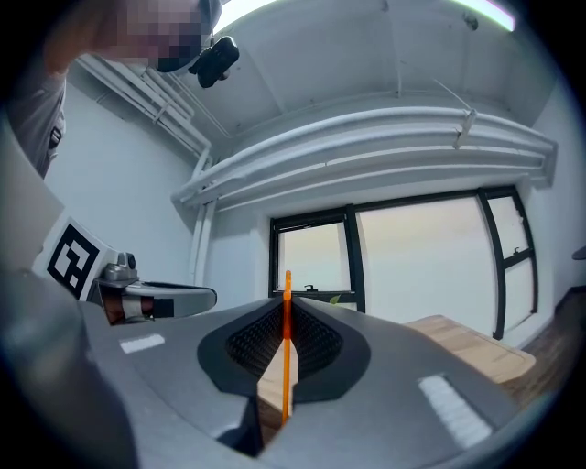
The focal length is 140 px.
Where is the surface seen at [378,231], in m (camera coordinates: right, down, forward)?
(0.812, -0.007, 1.203)

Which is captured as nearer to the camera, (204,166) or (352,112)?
(352,112)

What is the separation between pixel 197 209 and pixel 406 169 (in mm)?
2545

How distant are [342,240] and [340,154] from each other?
78.2 cm

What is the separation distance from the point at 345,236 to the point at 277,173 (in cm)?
86.7

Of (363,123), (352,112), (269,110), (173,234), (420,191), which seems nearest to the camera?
(363,123)

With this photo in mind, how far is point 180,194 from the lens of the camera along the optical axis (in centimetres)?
132.9

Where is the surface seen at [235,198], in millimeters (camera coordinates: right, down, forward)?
(-699, -408, 1575)

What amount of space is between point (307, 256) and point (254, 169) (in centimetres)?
97.3

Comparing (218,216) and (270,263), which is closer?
(270,263)

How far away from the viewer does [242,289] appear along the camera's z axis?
1231mm

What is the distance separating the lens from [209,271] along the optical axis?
4.857 feet

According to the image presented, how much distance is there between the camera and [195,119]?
146.3 cm

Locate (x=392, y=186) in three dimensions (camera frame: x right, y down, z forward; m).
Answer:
(0.814, -0.377, 0.971)

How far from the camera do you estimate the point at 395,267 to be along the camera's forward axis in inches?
41.57

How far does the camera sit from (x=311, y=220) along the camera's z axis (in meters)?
1.449

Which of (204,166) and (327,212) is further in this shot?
(204,166)

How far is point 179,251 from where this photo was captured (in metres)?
1.444

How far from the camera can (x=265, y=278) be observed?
136.9cm

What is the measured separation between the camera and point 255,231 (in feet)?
4.457

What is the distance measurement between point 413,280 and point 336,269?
28.20 inches

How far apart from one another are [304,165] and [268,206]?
1.827 feet

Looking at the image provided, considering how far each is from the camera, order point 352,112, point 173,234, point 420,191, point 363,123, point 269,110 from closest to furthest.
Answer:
point 363,123 → point 420,191 → point 352,112 → point 173,234 → point 269,110
